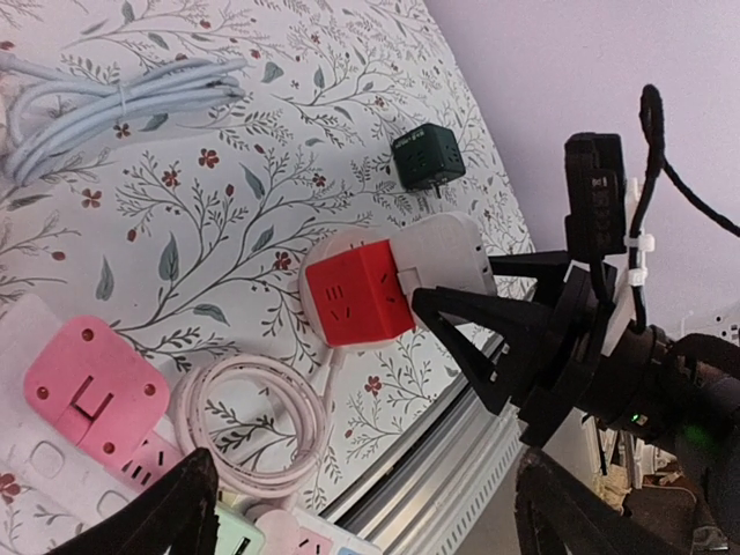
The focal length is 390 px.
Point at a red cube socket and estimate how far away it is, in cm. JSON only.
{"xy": [359, 295], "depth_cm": 24.0}
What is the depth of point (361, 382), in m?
0.323
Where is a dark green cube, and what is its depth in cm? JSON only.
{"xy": [428, 156], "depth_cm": 39.5}
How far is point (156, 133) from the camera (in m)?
0.241
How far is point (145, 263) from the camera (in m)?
0.220
